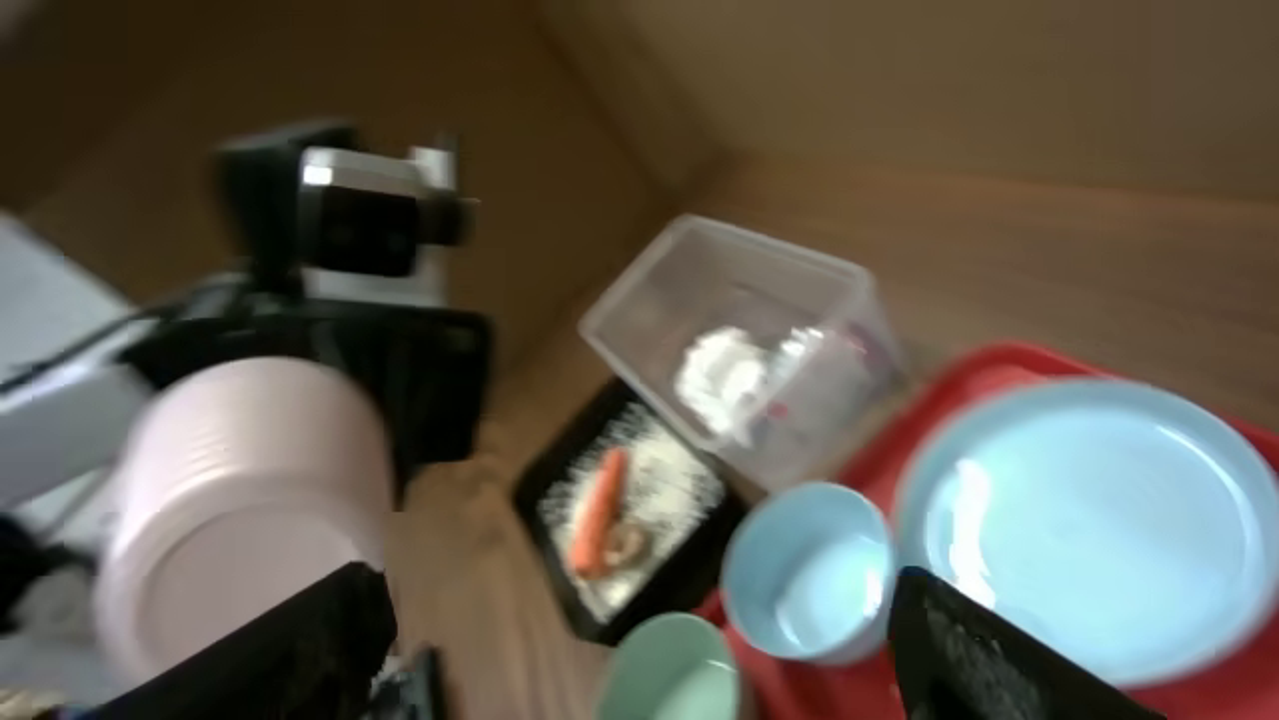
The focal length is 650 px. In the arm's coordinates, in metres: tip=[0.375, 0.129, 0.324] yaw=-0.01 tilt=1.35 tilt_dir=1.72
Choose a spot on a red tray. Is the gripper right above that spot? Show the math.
Red tray: at (802, 691)
Where the gripper would land: below the image
Gap right in the image: about -0.118 m
Gap up in the image: about 0.130 m
Image right, in the arm's axes = (cos(yaw), sin(yaw)) = (cos(-0.01), sin(-0.01)) = (1.000, -0.010)
Image up, in the arm's axes = (-sin(yaw), cos(yaw)) = (0.010, 1.000)
Move = gap right * image right + gap up * image up = -0.118 * (1.000, -0.010) + 0.130 * (0.010, 1.000) = (-0.117, 0.131) m
Target = tip + move = (0.375, 0.129) + (-0.117, 0.131) = (0.258, 0.260) m
Length of the move = sqrt((-0.117)^2 + 0.131^2) = 0.176 m
Lined up (within 0.02 m)? 0.176 >= 0.02, so no
